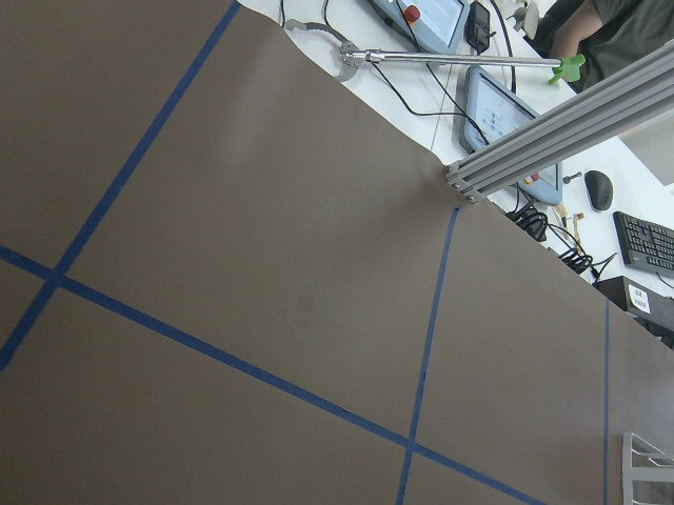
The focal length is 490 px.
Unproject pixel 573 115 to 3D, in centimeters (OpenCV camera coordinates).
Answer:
(27.4, -16.3, 56.8)

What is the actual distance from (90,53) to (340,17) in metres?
0.52

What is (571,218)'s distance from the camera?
3.688 ft

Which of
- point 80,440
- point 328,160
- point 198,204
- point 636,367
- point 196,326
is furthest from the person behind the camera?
point 636,367

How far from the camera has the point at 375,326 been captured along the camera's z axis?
1.884 ft

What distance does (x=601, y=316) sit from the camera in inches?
34.57

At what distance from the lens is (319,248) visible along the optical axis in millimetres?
561

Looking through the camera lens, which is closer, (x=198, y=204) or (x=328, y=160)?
(x=198, y=204)

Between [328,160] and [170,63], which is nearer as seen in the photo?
[170,63]

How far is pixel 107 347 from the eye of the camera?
40.6 centimetres

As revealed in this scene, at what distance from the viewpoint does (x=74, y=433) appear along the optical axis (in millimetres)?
375

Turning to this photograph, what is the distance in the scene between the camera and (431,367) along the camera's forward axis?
0.61 metres

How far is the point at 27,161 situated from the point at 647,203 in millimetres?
1524

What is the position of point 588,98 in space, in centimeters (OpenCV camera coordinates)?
(28.6, -17.9, 55.8)

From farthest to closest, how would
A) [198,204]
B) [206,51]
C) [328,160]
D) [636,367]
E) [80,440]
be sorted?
[636,367]
[328,160]
[206,51]
[198,204]
[80,440]

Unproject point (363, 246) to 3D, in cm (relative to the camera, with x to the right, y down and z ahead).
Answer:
(3.2, -1.0, 59.9)

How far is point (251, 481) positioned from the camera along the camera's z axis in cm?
44.1

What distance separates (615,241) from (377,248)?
2.916ft

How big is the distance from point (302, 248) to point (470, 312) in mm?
271

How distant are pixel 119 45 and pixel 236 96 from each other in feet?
0.41

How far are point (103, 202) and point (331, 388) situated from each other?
28.7cm

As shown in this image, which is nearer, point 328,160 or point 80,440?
point 80,440

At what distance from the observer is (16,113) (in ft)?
1.37
